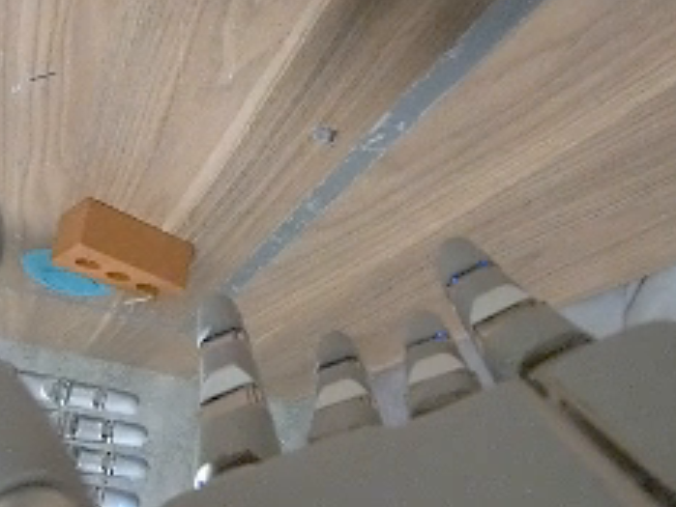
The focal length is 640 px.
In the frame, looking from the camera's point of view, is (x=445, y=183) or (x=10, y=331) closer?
(x=445, y=183)

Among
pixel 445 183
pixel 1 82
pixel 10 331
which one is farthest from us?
pixel 10 331

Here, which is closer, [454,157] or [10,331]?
[454,157]

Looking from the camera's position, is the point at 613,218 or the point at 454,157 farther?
the point at 613,218

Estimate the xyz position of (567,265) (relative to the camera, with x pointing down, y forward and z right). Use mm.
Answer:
(9, 517, 167)

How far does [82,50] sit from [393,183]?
20.5 cm

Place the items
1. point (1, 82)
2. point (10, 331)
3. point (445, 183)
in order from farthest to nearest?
point (10, 331) → point (445, 183) → point (1, 82)

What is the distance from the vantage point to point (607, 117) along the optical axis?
0.365m

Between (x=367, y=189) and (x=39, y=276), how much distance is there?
35.5 centimetres

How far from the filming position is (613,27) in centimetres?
31.0

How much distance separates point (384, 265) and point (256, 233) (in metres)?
0.109

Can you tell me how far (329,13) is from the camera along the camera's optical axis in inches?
11.97

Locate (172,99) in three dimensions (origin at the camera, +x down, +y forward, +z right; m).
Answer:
(-0.081, 0.362, -0.096)

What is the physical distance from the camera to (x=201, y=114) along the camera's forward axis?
373 mm

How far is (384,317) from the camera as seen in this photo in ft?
2.114

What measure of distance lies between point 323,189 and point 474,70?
5.40 inches

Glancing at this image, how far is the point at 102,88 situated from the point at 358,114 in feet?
0.477

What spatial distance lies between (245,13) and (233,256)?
0.860 feet

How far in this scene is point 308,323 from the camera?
2.213ft

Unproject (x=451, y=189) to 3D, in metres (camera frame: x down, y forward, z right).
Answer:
(-0.037, 0.433, 0.069)

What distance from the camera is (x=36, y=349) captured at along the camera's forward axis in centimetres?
84.0

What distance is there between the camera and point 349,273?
55.6 centimetres

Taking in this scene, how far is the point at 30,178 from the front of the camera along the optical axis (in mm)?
445
